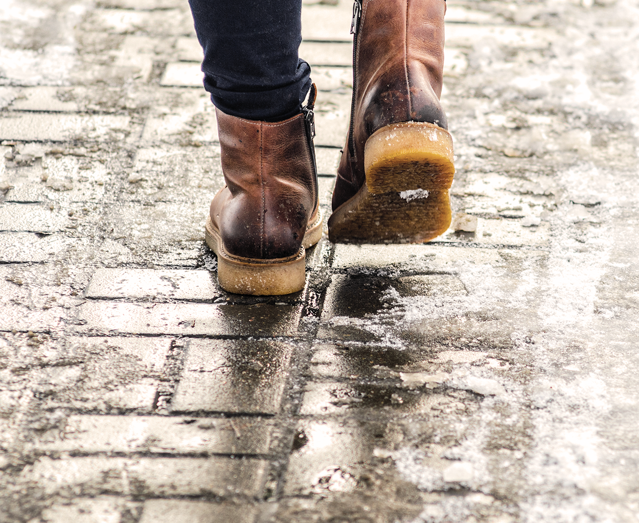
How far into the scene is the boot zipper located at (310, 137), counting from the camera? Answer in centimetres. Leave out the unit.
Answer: 95.7
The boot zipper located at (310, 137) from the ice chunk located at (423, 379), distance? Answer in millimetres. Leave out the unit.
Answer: 250
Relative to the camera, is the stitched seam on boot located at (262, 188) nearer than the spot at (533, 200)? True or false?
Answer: True.
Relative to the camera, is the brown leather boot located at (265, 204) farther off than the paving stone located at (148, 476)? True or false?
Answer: True.
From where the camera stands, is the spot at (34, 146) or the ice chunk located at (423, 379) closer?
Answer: ice chunk located at (423, 379)
